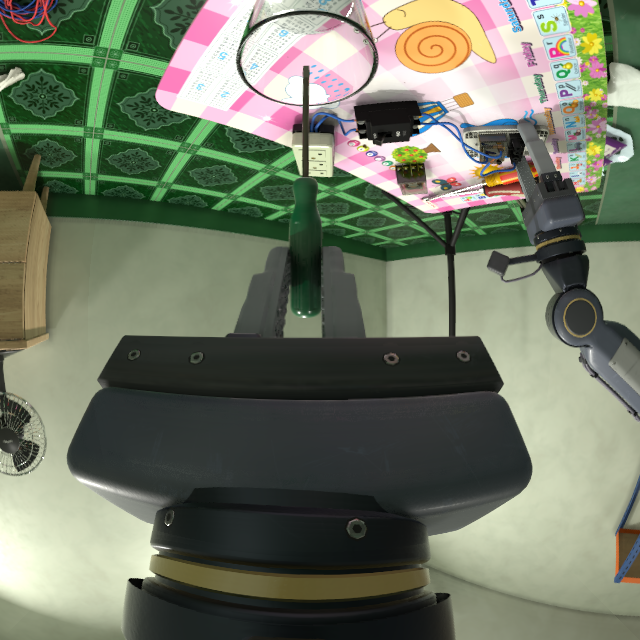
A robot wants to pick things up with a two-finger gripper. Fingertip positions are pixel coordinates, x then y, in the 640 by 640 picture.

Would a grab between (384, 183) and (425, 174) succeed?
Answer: No

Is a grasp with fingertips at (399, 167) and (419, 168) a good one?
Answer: No

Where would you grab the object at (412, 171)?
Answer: [[386, 172], [434, 165]]

